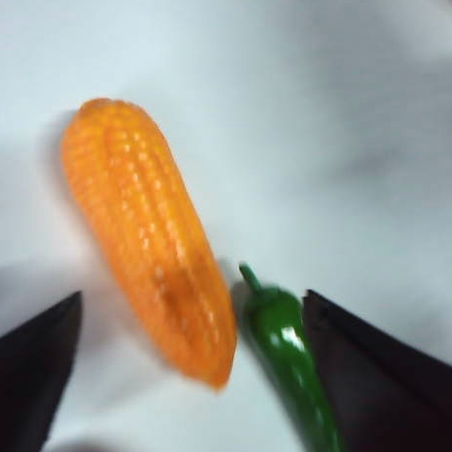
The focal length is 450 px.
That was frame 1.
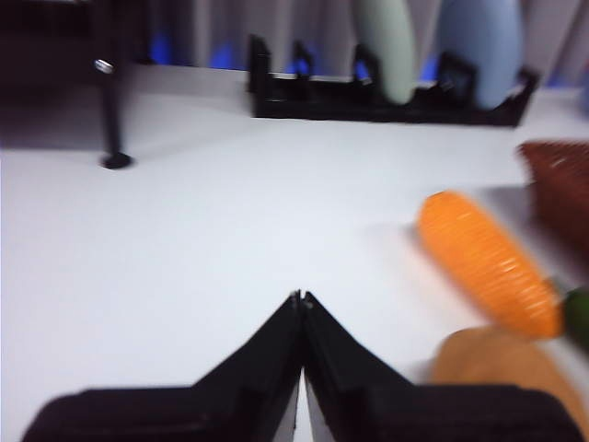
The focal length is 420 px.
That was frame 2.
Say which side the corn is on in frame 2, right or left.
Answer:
Right.
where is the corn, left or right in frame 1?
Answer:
Left.
